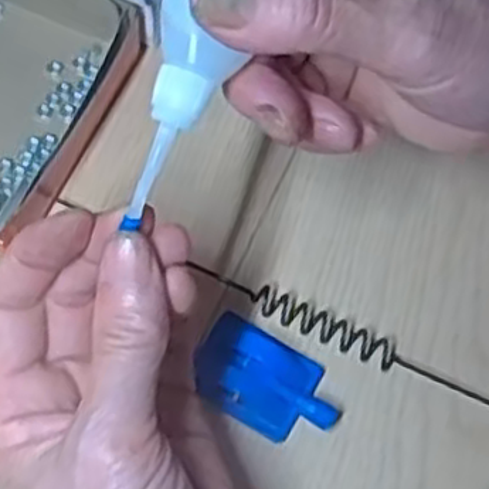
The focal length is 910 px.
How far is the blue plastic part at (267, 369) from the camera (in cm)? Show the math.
Opposite edges: (199, 346), (334, 426)
True size ≈ 6.0 cm
Apparent size = √((334 − 199)² + (426 − 346)²) = 157 px
Distance from the camera = focal length × true size / apparent size = 910 × 6.0 / 157 = 34.8 cm
